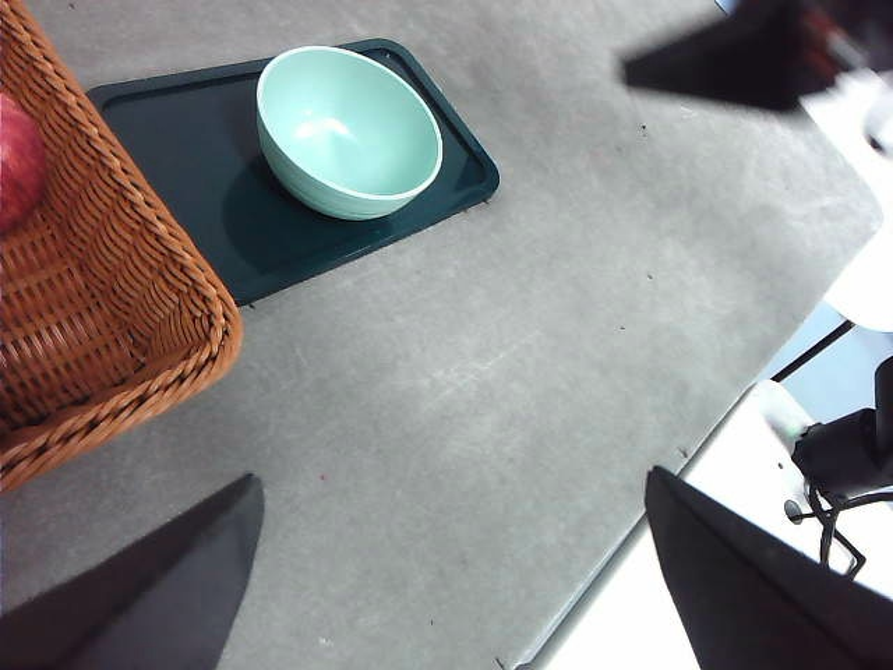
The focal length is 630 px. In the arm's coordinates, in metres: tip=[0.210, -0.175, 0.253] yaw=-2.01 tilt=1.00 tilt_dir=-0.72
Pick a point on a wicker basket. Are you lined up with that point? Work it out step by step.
Wicker basket: at (119, 321)
Spot straight below the gripper: (268, 649)
Error right in the image ≈ -0.103 m
Error up in the image ≈ 0.146 m
Image right, in the arm's axes = (cos(yaw), sin(yaw)) = (cos(-2.01), sin(-2.01)) = (-0.425, -0.905)
Image up, in the arm's axes = (-sin(yaw), cos(yaw)) = (0.905, -0.425)
Move = error right × image right + error up × image up = -0.103 × (-0.425, -0.905) + 0.146 × (0.905, -0.425) = (0.176, 0.031) m
New position = tip + move = (0.210, -0.175) + (0.176, 0.031) = (0.386, -0.144) m
Distance to move = √(0.176² + 0.031²) = 0.179 m
Lined up (within 0.02 m)? 0.179 ≥ 0.02, so no
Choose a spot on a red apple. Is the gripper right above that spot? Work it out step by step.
Red apple: at (23, 154)
Spot straight below the gripper: (268, 649)
Error right in the image ≈ -0.150 m
Error up in the image ≈ 0.181 m
Image right, in the arm's axes = (cos(yaw), sin(yaw)) = (cos(-2.01), sin(-2.01)) = (-0.425, -0.905)
Image up, in the arm's axes = (-sin(yaw), cos(yaw)) = (0.905, -0.425)
Move = error right × image right + error up × image up = -0.150 × (-0.425, -0.905) + 0.181 × (0.905, -0.425) = (0.228, 0.059) m
New position = tip + move = (0.210, -0.175) + (0.228, 0.059) = (0.438, -0.116) m
Distance to move = √(0.228² + 0.059²) = 0.236 m
Lined up (within 0.02 m)? 0.236 ≥ 0.02, so no
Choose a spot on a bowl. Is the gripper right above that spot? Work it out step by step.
Bowl: at (352, 143)
Spot straight below the gripper: (268, 649)
Error right in the image ≈ 0.004 m
Error up in the image ≈ 0.329 m
Image right, in the arm's axes = (cos(yaw), sin(yaw)) = (cos(-2.01), sin(-2.01)) = (-0.425, -0.905)
Image up, in the arm's axes = (-sin(yaw), cos(yaw)) = (0.905, -0.425)
Move = error right × image right + error up × image up = 0.004 × (-0.425, -0.905) + 0.329 × (0.905, -0.425) = (0.296, -0.143) m
New position = tip + move = (0.210, -0.175) + (0.296, -0.143) = (0.506, -0.318) m
Distance to move = √(0.296² + (-0.143)²) = 0.329 m
Lined up (within 0.02 m)? 0.329 ≥ 0.02, so no
